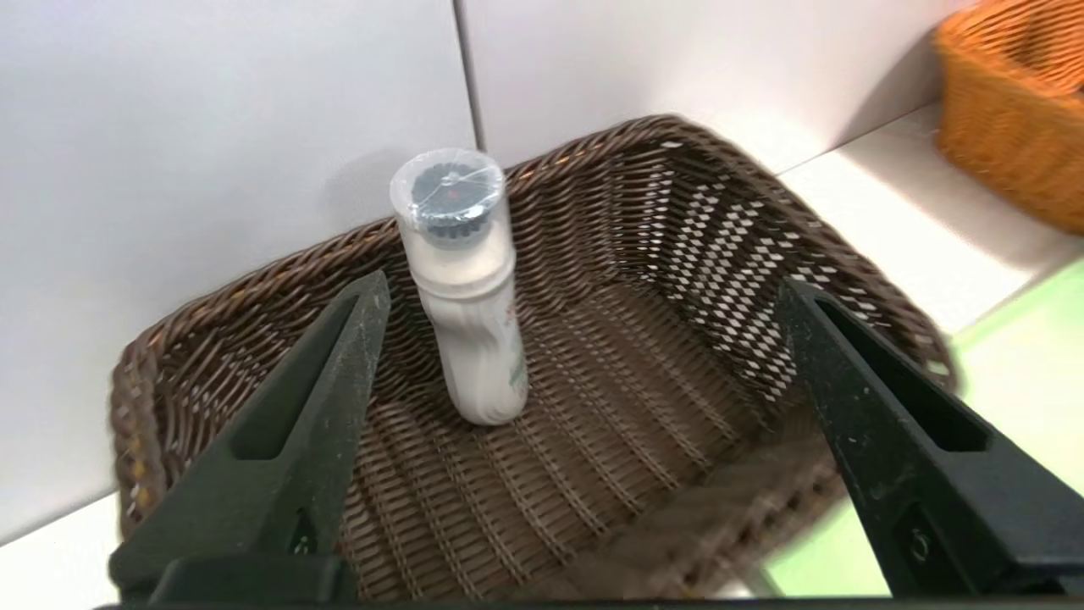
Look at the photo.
Tell me how far into the scene the dark brown basket at (677, 254) sits, measured from the camera. Use meters.
About 0.322 m.
Do you know how wide the white bottle at (468, 305) is in meters?
About 0.037 m.
Which is farther out, the orange basket at (1008, 127) or the white bottle at (468, 305)?
The orange basket.
